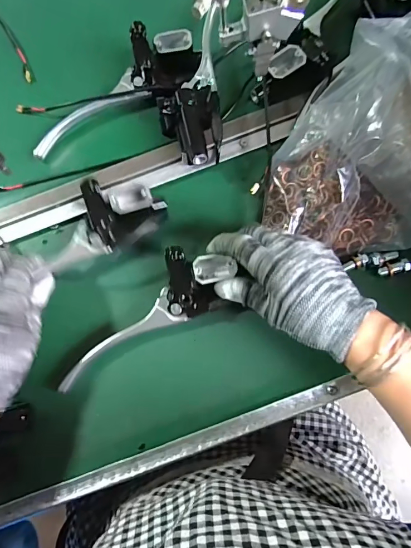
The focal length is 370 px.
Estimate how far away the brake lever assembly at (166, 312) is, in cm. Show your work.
Edges: (57, 390), (223, 301)
True size ≈ 18.1 cm
Size in pixels = √((223 − 57)² + (390 − 301)²) = 188 px
Distance = focal length × true size ÷ size in pixels = 370 × 18.1 ÷ 188 = 35.6 cm
